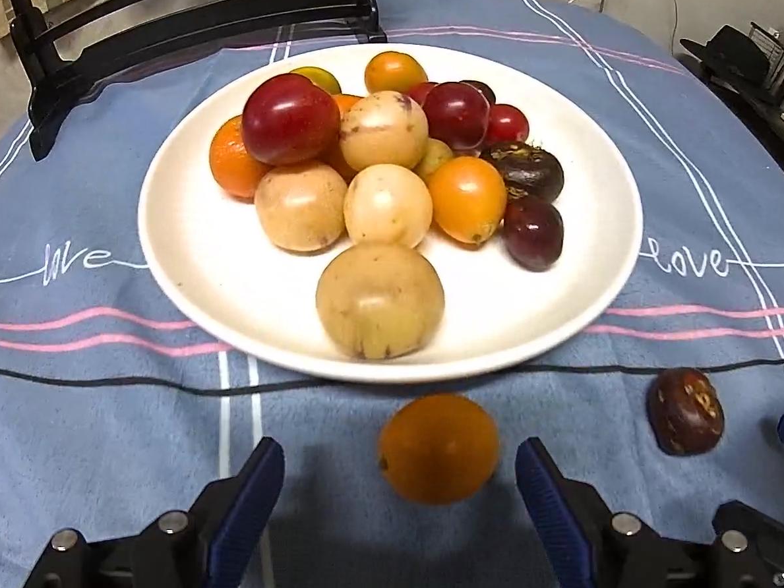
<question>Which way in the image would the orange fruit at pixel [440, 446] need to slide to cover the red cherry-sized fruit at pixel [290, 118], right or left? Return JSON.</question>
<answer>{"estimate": "left"}</answer>
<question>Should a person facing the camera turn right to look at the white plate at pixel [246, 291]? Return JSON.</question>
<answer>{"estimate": "yes"}</answer>
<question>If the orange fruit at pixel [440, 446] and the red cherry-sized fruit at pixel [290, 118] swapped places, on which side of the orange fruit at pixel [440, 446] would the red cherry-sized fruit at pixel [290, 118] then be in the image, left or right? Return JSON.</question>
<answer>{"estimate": "right"}</answer>
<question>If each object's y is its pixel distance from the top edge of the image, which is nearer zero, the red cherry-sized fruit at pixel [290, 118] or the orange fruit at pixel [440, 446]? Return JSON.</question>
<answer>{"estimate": "the red cherry-sized fruit"}</answer>
